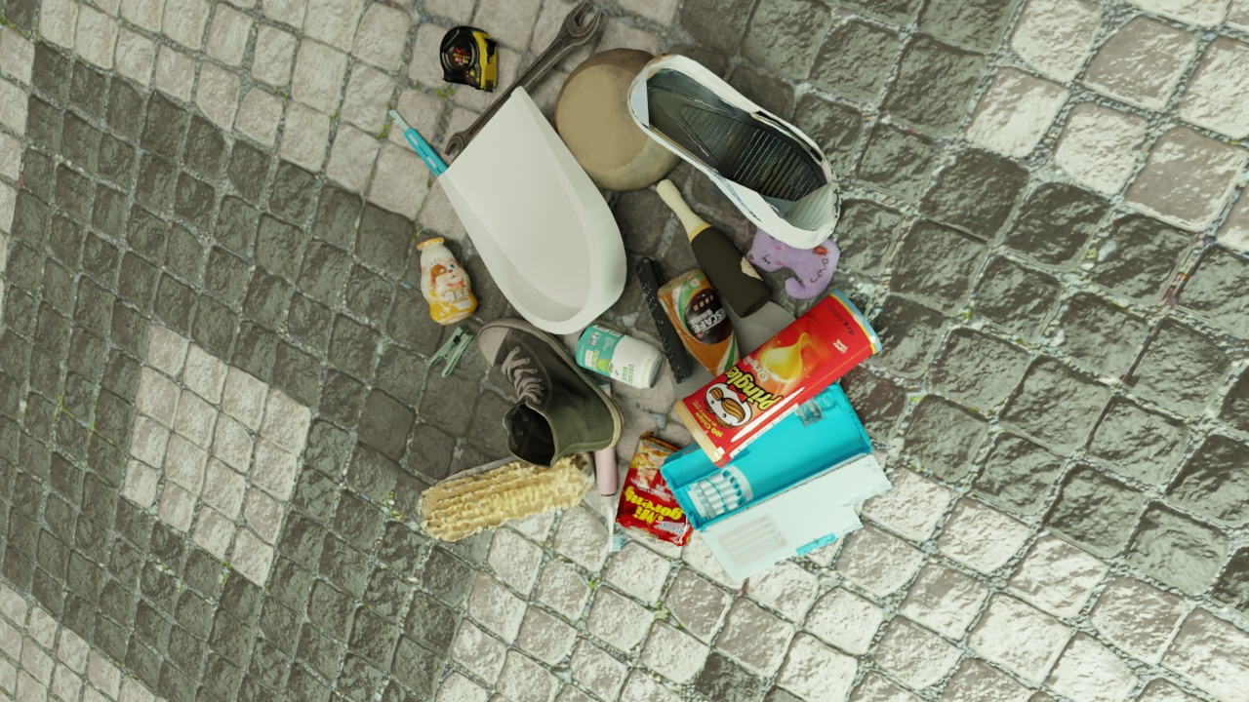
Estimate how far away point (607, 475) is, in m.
1.119
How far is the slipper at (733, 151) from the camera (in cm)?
96.2
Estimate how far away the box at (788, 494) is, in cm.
102.7
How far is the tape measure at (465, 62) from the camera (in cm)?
109.3
